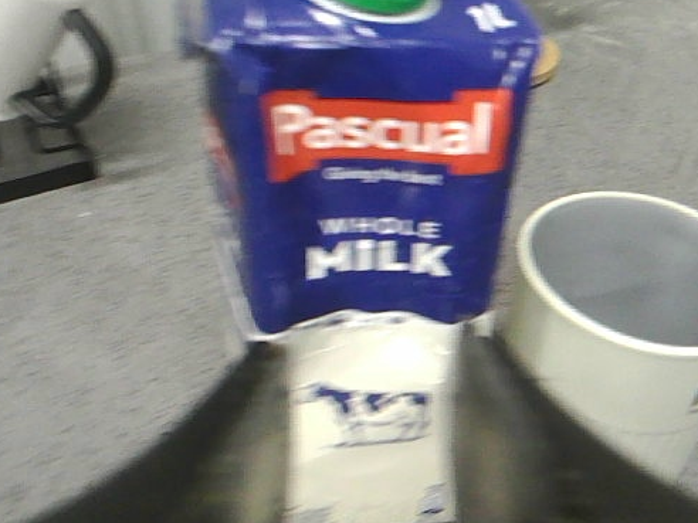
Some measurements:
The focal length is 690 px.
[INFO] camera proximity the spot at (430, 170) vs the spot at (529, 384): The spot at (529, 384).
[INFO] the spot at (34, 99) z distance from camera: 15 in.
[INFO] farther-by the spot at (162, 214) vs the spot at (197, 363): 3 in.
